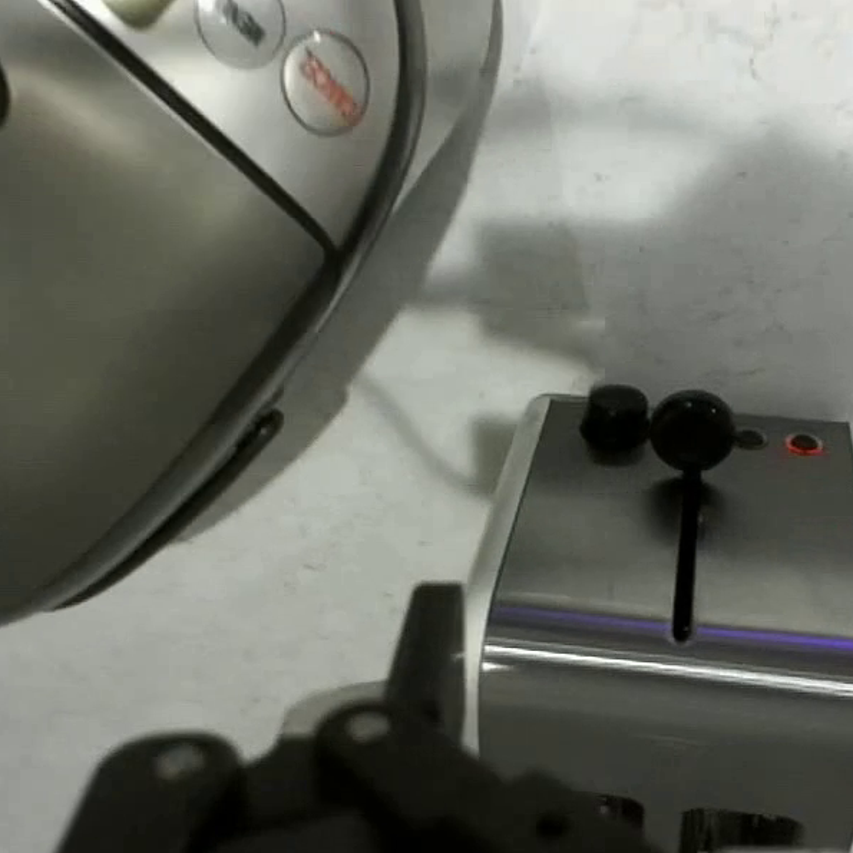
Would a gripper entering from the left border of the photo reach the black knob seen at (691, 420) sooner than one entering from the right border? -> No
Which way should a wrist camera swing, right or left, to re-center its view from the black knob to the small button seen at (323, 72)? -> Left
Sorting objects by depth in ascending order, with depth measured from the camera, which comes last, the small button seen at (323, 72) or the black knob? -> The black knob
